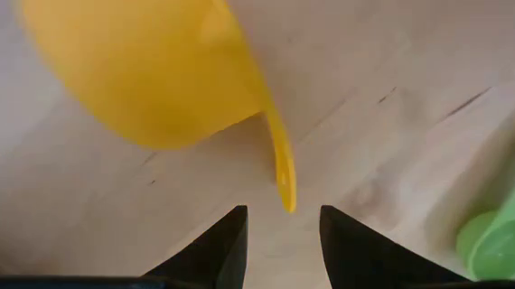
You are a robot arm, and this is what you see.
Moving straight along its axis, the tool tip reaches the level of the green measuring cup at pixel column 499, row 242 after 8.0 cm.
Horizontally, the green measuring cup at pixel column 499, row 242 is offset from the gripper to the right.
